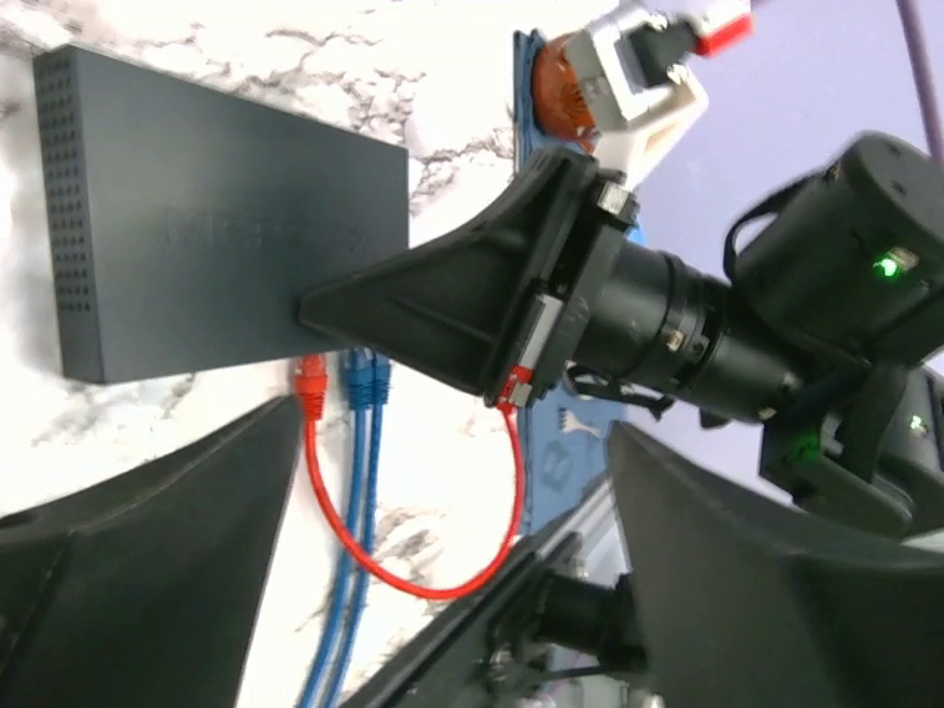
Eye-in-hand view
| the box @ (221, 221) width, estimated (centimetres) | 9.6 |
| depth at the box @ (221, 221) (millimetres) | 206 |
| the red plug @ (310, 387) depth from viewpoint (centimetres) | 26.2 |
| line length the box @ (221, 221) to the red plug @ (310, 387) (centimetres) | 8.5 |
